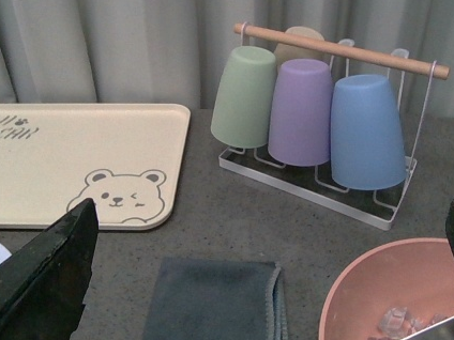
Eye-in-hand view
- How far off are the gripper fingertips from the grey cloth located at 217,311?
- 31.6 centimetres
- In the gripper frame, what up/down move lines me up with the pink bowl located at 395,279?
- down 21.4 centimetres
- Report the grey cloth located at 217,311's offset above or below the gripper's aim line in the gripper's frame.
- down 27.1 centimetres
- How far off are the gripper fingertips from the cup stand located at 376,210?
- 43.2 centimetres
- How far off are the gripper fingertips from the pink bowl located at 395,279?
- 29.1 centimetres
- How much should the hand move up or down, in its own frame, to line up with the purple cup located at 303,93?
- down 13.8 centimetres
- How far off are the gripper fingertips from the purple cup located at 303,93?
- 36.2 centimetres
